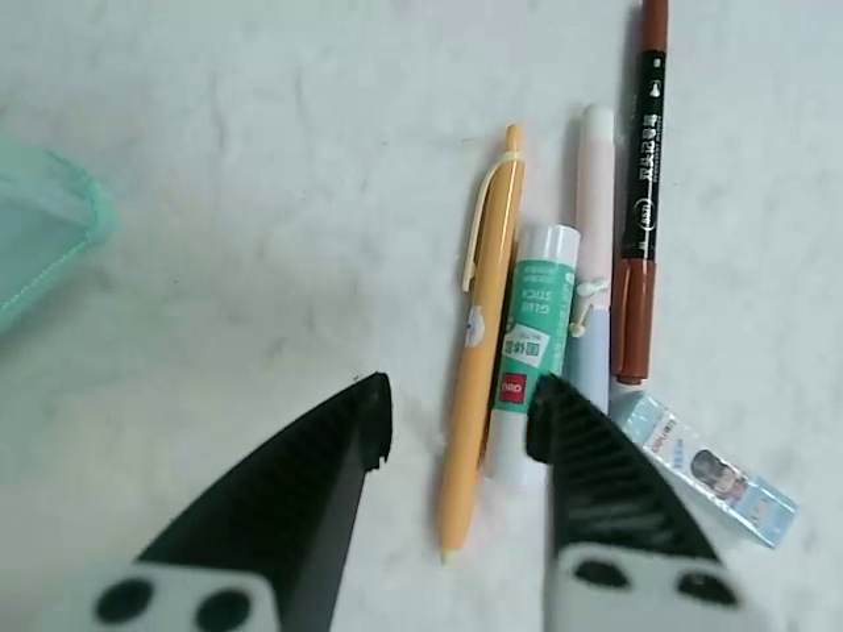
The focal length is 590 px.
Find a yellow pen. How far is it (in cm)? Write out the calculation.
Pixel: (498, 198)
Opposite edges: (444, 560), (507, 127)
Apparent span = sqrt((507 - 444)^2 + (560 - 127)^2) = 438 px
Real span ≈ 16.3 cm
Depth = focal length * real span / apparent span = 590 * 16.3 / 438 = 22.0 cm
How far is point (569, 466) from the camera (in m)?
0.10
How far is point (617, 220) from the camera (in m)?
0.24
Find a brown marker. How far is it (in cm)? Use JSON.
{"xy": [634, 290], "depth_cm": 22.6}
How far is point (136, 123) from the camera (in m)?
0.22
